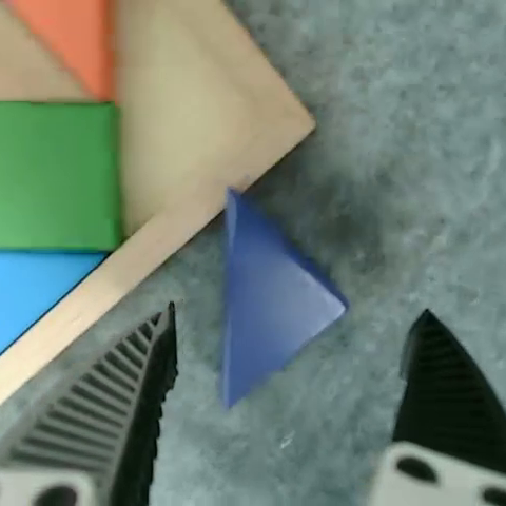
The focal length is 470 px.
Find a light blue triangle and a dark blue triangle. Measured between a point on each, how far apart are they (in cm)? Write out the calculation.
Light blue triangle: at (26, 295), depth ~ 13.3 cm
Dark blue triangle: at (270, 295), depth ~ 12.3 cm
Difference across the image ~ 6.7 cm
Depth difference = 13.3 - 12.3 = 1.0 cm
Distance = sqrt(difference across the image**2 + depth difference**2) = sqrt(6.7**2 + 1.0**2) = 6.8 cm
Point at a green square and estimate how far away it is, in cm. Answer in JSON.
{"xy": [42, 174], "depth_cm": 12.0}
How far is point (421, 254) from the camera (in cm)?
12.9
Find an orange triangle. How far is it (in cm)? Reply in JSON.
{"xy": [70, 37], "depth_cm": 10.9}
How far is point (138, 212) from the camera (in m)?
0.125
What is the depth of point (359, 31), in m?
0.110
